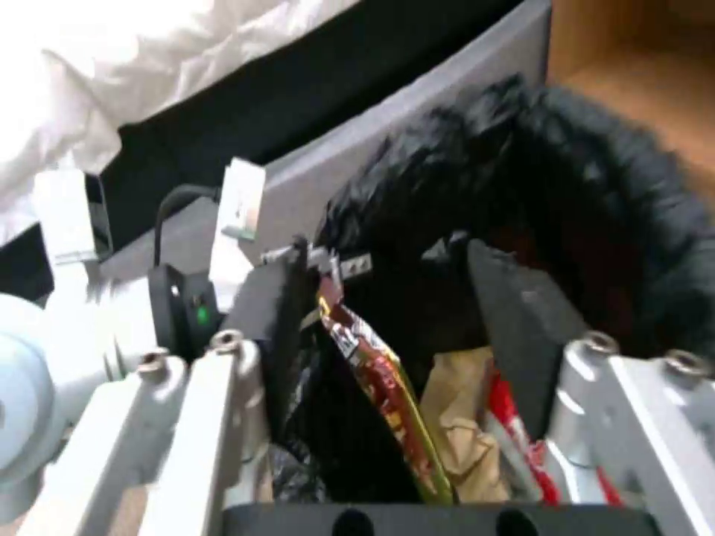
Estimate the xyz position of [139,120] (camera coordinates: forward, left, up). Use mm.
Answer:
(493, 298, 151)

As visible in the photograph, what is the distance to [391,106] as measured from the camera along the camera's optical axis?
604 mm

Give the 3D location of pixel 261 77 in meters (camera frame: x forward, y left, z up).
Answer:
(0.538, 0.144, 0.212)

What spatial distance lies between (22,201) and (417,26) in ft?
1.934

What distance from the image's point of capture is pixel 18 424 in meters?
0.198

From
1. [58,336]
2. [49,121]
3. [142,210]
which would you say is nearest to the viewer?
[58,336]

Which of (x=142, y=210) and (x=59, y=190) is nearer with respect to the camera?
(x=59, y=190)

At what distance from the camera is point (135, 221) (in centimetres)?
58.3

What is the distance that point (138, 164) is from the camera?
533 millimetres

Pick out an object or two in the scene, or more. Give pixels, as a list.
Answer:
- carton [513,424]
- wrapper [380,387]

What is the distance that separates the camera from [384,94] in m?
0.609

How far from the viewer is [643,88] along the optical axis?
0.631 metres

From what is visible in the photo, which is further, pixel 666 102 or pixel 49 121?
pixel 666 102

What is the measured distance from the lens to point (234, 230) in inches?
9.96

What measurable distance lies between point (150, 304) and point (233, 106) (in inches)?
14.77

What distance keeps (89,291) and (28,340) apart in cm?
3.4

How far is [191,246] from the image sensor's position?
2.073ft

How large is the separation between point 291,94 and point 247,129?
0.256 ft
